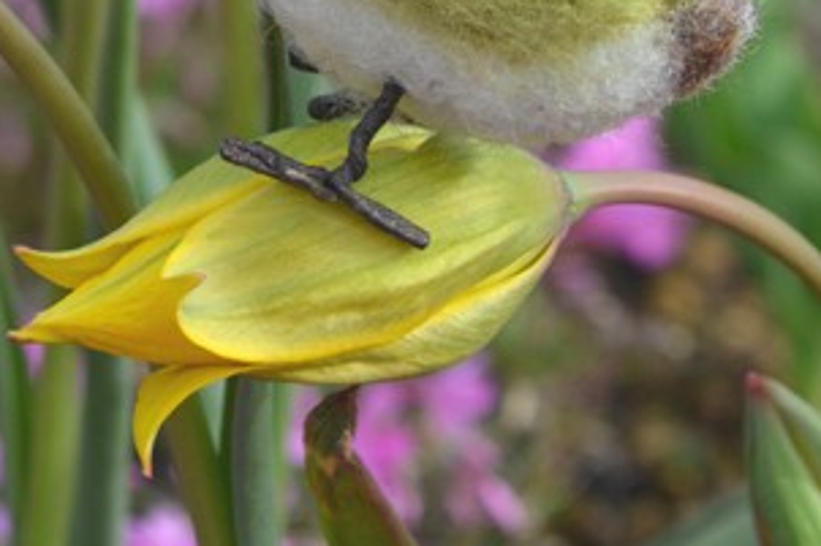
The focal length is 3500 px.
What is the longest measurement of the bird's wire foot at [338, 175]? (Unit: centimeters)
about 1.7 cm
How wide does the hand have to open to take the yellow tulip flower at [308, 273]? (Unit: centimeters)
about 1.9 cm
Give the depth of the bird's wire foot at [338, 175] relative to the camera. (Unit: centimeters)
about 26.3 cm
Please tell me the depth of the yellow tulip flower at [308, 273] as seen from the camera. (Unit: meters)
about 0.260 m
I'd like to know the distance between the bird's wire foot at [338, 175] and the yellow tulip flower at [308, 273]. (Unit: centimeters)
about 0.8 cm
